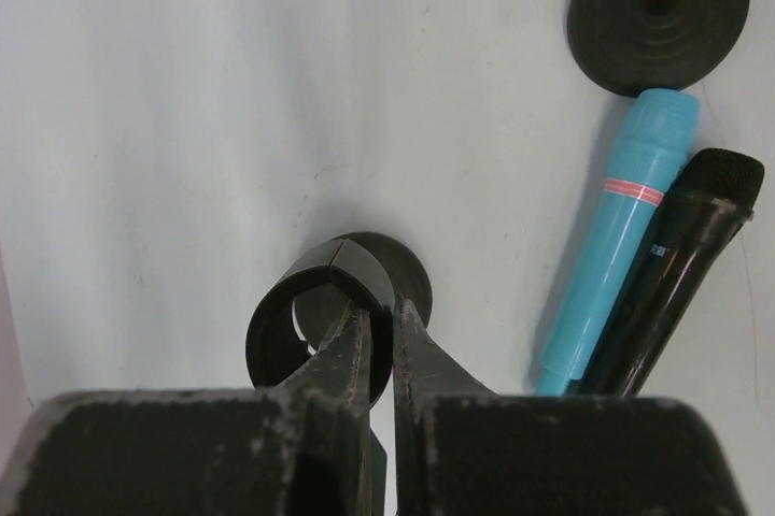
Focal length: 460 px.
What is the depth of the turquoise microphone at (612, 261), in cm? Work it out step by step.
Actual size ≈ 20.2 cm
Edges: (570, 381), (672, 90)
Size in the image = √((672 − 570)² + (381 − 90)²) = 308 px
Distance from the camera = focal length × actual size ÷ size in the image = 460 × 20.2 ÷ 308 = 30.2 cm
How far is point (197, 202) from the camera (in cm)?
42.0
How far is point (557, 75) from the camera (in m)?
0.34
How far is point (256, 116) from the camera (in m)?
0.40
